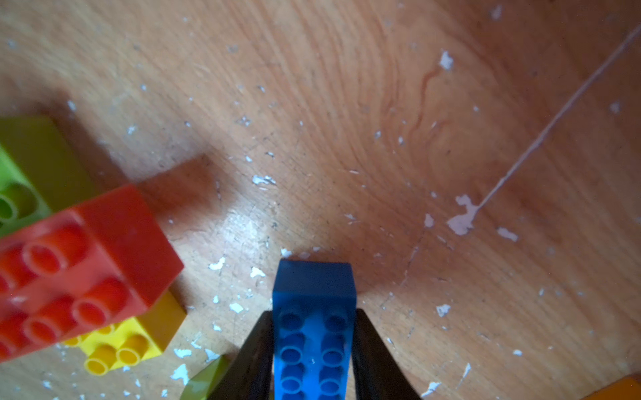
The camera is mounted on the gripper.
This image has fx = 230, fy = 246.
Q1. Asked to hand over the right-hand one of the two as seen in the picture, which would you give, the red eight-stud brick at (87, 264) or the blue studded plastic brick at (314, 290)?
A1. the blue studded plastic brick

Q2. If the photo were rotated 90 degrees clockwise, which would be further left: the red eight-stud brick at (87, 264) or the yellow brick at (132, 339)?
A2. the yellow brick

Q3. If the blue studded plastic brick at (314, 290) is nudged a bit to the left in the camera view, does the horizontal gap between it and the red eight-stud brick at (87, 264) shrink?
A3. yes

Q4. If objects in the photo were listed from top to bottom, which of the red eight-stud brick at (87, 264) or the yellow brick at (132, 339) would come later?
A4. the yellow brick

